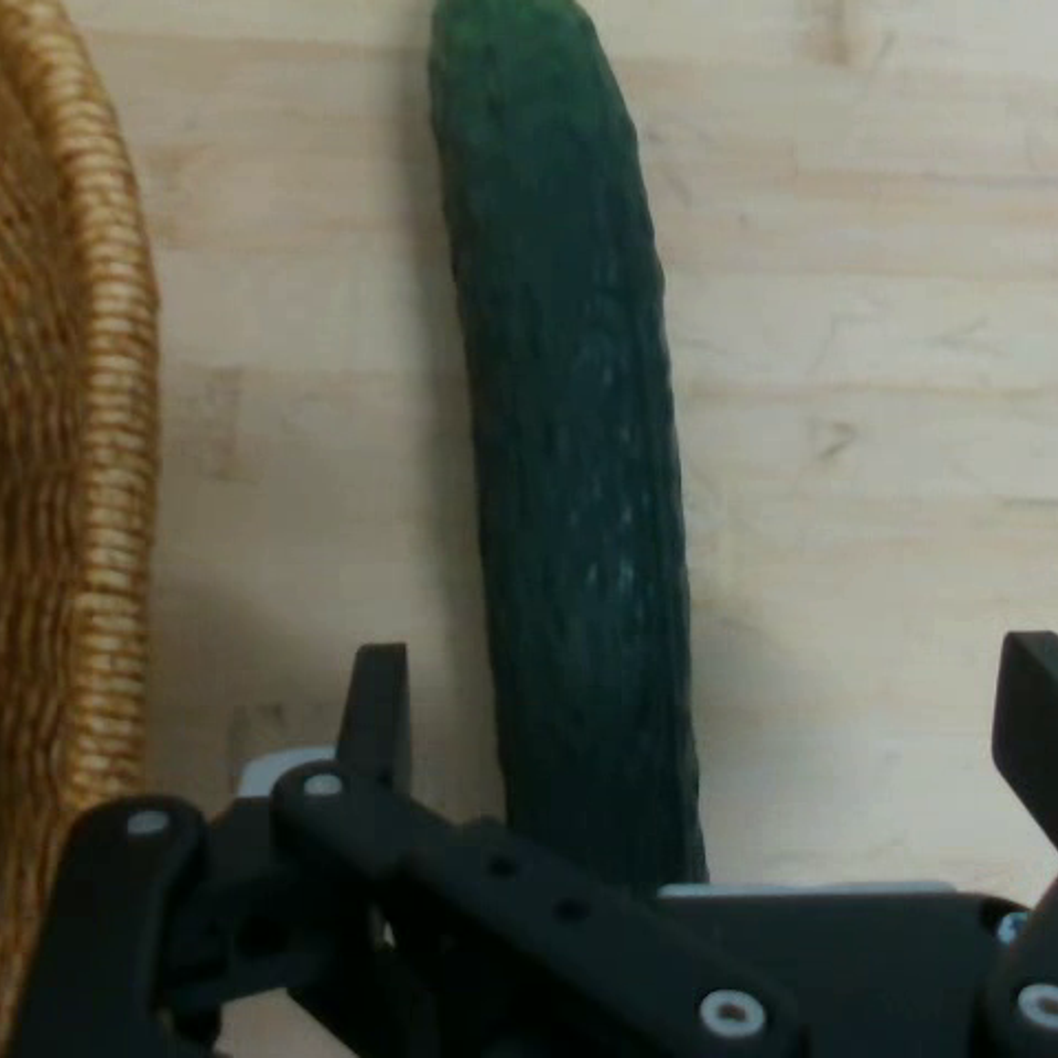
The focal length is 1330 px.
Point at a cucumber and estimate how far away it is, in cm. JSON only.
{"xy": [556, 265], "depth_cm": 23.9}
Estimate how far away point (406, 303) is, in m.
0.277
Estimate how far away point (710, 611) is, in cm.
26.7
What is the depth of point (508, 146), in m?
0.246
